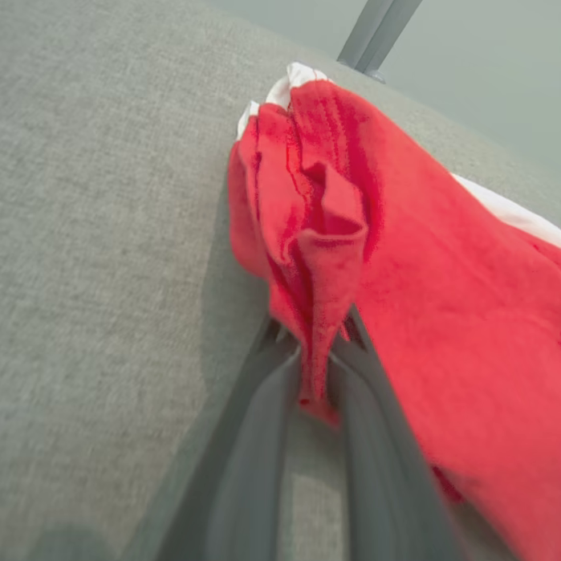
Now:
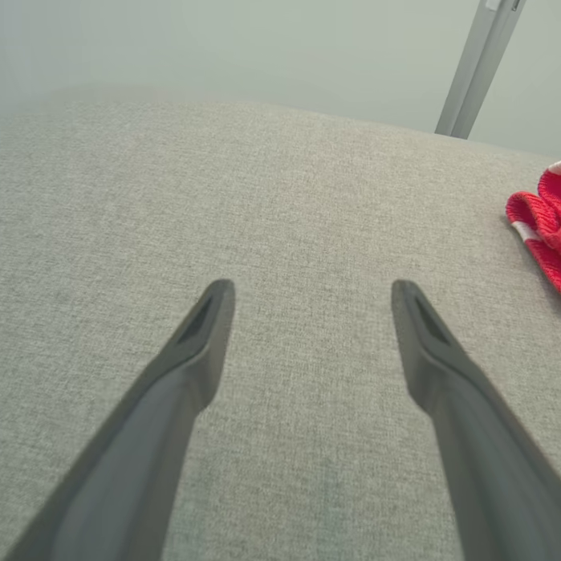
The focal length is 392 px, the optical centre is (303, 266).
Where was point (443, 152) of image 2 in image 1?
hidden
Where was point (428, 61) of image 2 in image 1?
out of view
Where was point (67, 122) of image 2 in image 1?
out of view
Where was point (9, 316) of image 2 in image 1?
out of view
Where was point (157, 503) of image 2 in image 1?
on the gripper
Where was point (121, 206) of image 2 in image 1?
out of view
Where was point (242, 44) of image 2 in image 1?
out of view
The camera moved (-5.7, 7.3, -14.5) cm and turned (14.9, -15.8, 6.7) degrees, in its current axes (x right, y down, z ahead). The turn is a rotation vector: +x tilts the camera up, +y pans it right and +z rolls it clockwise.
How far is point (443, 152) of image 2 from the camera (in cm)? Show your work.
In image 1: hidden, so can't triangulate
Depth by eye ≈ 37.7 cm
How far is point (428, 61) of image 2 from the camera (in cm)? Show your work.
In image 1: out of view, so can't triangulate
Depth by eye ≈ 66.4 cm
